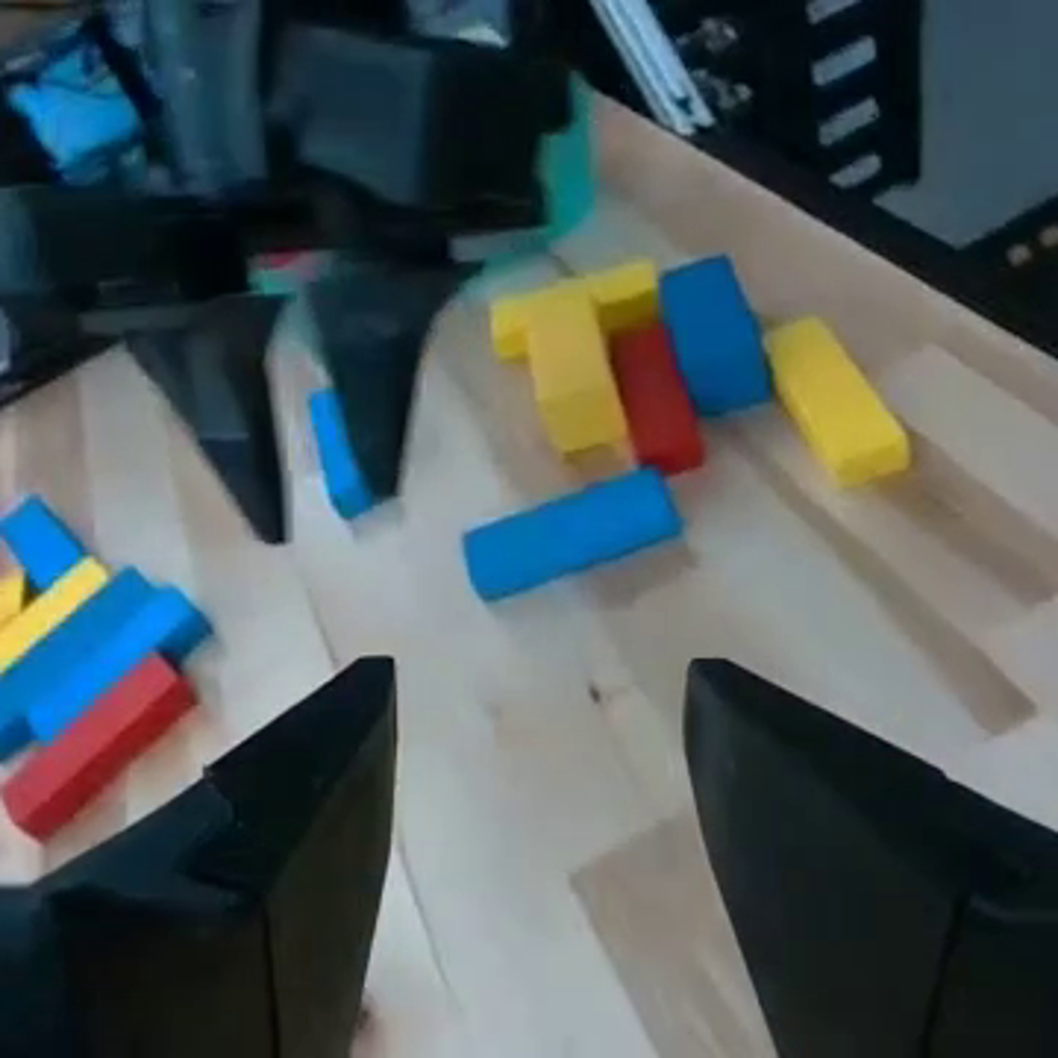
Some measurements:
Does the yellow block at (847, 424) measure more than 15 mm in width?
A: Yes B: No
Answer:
A
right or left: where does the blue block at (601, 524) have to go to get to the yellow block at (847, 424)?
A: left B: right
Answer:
B
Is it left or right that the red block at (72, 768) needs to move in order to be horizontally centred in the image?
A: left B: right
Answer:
B
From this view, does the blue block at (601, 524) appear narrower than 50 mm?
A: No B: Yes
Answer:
B
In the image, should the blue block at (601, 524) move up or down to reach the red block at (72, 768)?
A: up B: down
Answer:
B
